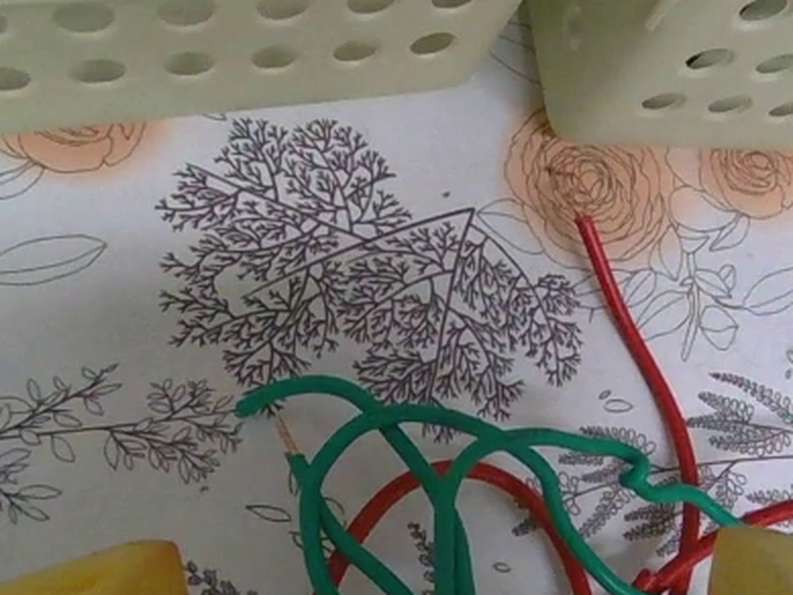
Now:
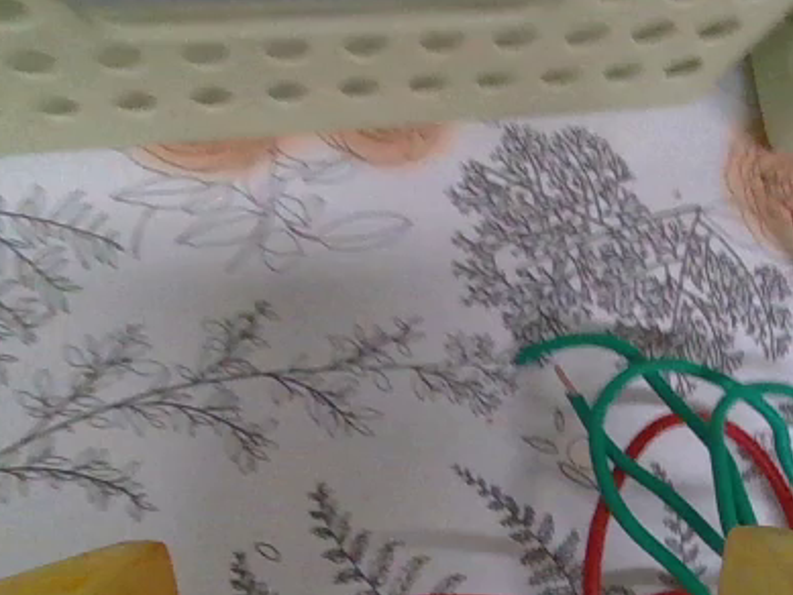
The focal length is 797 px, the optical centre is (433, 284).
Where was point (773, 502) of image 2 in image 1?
[553, 561]
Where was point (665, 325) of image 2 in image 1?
[428, 352]
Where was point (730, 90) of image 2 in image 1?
[512, 68]
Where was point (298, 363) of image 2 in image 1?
out of view
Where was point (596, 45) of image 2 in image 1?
[303, 18]
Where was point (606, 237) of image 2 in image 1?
[357, 249]
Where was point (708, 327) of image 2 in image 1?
[481, 351]
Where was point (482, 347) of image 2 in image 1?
[195, 396]
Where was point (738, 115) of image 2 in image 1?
[522, 97]
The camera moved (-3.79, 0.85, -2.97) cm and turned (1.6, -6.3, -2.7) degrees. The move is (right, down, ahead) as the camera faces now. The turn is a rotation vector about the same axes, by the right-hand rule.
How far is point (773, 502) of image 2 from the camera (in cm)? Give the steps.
Match in image 1: (553, 561)
Lens distortion: small
With the camera's turn undone = (553, 561) rotated by (-1.6, 6.3, 2.7) degrees = (632, 600)
Shift in x = 632 − 773 = -141 px
Pixels from centre = 632 − 433 = 199 px
Depth = (focal length × move right − pixels from centre × move ahead) ÷ shift = (797 × (-3.79) − 199 × (-2.97)) ÷ (-141) = (-3020.63 − (-591.03)) ÷ (-141) = -2429.6 ÷ (-141) = 17.2 cm
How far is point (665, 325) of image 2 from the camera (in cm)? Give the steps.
Match in image 1: (428, 352)
Lens distortion: small
With the camera's turn undone = (428, 352) rotated by (-1.6, 6.3, 2.7) degrees = (512, 377)
Shift in x = 512 − 665 = -153 px
Pixels from centre = 512 − 433 = 79 px
Depth = (focal length × move right − pixels from centre × move ahead) ÷ shift = (797 × (-3.79) − 79 × (-2.97)) ÷ (-153) = (-3020.63 − (-234.63)) ÷ (-153) = -2786 ÷ (-153) = 18.2 cm
